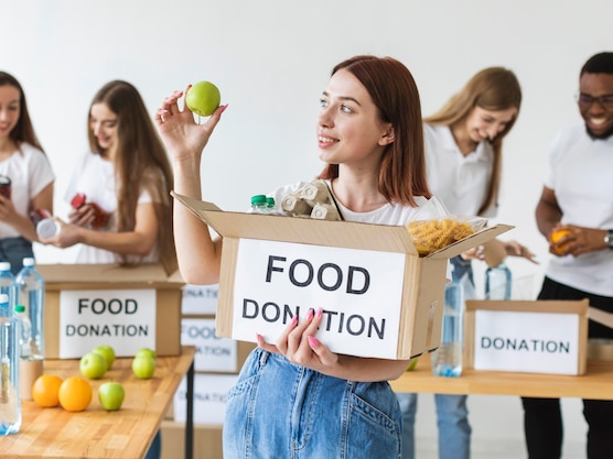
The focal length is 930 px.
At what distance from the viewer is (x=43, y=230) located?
2.91 m

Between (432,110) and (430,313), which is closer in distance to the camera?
(430,313)

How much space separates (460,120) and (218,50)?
1.50m

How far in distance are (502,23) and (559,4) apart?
10.8 inches

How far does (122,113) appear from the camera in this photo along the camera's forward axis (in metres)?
3.15

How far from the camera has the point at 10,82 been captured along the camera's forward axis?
10.9 feet

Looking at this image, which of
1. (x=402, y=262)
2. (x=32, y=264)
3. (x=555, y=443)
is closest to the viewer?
(x=402, y=262)

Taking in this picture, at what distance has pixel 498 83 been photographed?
3.23m

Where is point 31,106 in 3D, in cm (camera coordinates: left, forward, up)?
(131, 441, 59)

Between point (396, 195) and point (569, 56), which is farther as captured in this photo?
point (569, 56)

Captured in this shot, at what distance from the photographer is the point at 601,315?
260cm

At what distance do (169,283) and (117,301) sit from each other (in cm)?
15

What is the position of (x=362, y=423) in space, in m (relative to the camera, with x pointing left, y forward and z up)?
(-0.09, 1.51, -0.31)

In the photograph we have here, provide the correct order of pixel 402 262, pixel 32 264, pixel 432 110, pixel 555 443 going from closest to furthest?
pixel 402 262
pixel 32 264
pixel 555 443
pixel 432 110

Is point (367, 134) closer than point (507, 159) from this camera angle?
Yes

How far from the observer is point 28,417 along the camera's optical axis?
1.96 meters

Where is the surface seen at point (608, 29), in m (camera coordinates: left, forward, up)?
(-1.38, 4.28, 0.92)

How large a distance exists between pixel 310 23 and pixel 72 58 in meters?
1.14

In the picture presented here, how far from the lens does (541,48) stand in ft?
14.1

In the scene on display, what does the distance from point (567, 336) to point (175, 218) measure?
4.34 ft

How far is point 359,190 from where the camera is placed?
5.36 ft

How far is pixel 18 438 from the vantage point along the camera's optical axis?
182cm

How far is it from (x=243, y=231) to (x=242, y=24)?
308cm
